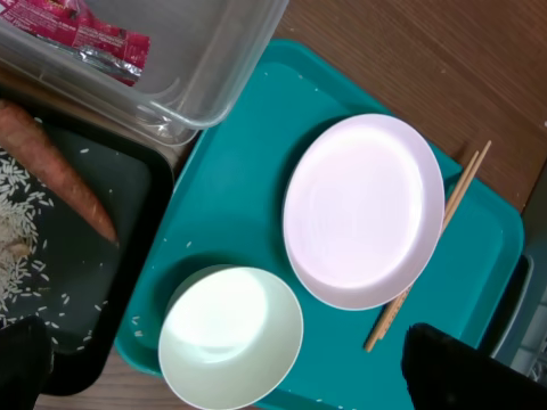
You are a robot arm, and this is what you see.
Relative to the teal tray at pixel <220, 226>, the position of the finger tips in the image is lower.
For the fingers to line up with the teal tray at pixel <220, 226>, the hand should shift 0.6cm left.
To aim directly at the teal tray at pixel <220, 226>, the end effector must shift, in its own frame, down.
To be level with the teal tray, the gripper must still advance 21.2cm.
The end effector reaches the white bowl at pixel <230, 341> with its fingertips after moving 0.3cm right, 18.7cm down and 17.8cm forward.
